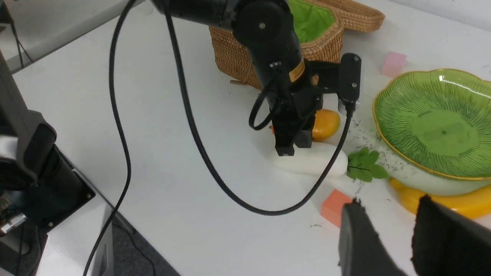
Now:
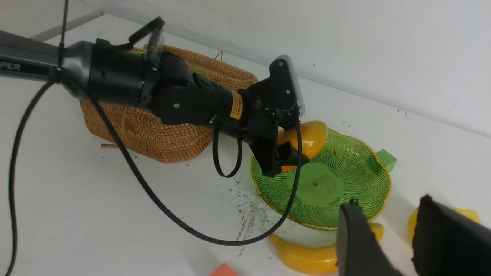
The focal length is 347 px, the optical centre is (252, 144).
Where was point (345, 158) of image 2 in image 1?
[484, 106]
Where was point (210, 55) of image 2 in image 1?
out of view
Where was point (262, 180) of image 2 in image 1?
[385, 124]
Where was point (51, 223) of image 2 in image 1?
[190, 147]
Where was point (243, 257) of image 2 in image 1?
[360, 195]
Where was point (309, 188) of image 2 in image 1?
[437, 136]
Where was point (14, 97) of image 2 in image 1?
[154, 36]
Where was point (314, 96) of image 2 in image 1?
[450, 36]
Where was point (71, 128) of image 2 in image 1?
[202, 66]
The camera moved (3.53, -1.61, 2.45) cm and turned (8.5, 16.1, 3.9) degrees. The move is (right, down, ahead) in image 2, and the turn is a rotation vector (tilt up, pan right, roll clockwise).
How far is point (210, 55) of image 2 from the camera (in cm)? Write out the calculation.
Same point in image 1: out of view, so can't triangulate
Depth ~ 100.5 cm
